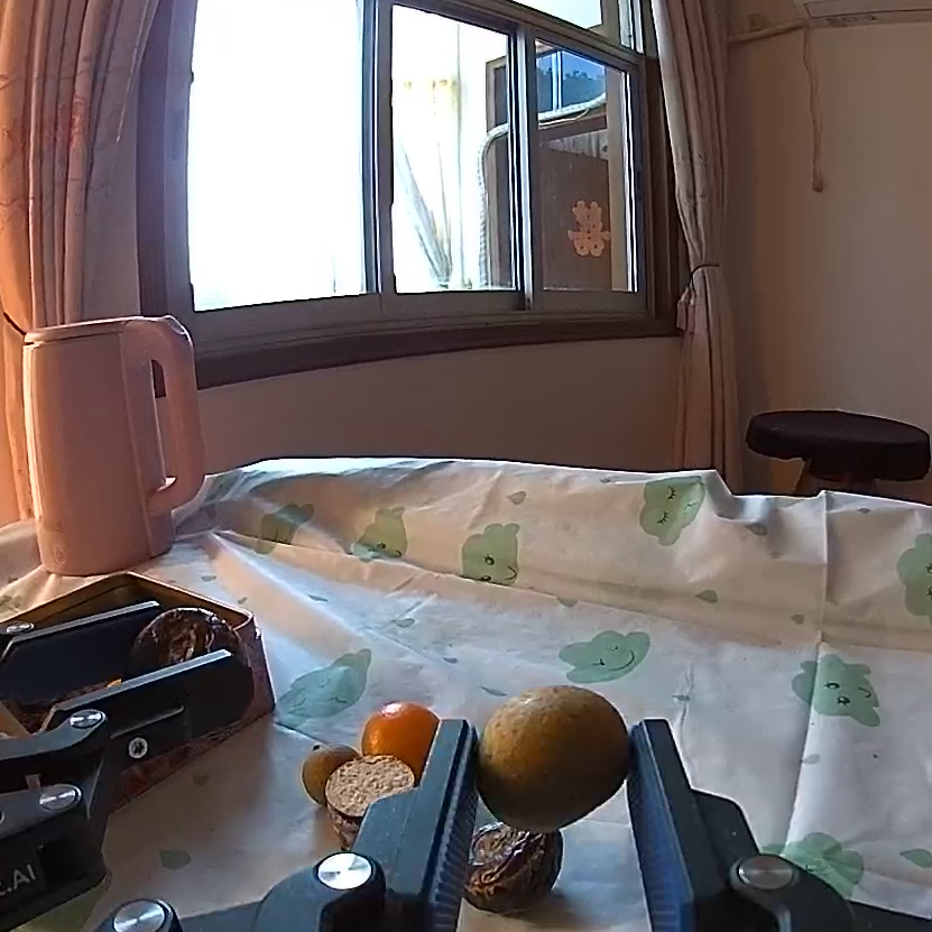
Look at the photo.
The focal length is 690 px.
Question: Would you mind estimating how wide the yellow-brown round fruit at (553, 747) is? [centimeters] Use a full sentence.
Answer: The estimated width of the yellow-brown round fruit at (553, 747) is 2.4 centimeters.

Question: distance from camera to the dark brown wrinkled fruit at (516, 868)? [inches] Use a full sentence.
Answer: The dark brown wrinkled fruit at (516, 868) lies at roughly 7.5 inches from the camera.

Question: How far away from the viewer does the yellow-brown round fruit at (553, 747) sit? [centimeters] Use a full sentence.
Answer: In camera coordinates, the yellow-brown round fruit at (553, 747) has a depth of 10.6 centimeters.

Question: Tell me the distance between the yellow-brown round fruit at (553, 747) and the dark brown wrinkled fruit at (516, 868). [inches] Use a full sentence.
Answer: The segment joining the yellow-brown round fruit at (553, 747) and the dark brown wrinkled fruit at (516, 868) has a length of 4.2 inches.

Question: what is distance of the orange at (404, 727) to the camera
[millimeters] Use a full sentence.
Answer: The z-distance from the camera to the orange at (404, 727) is 257 millimeters.

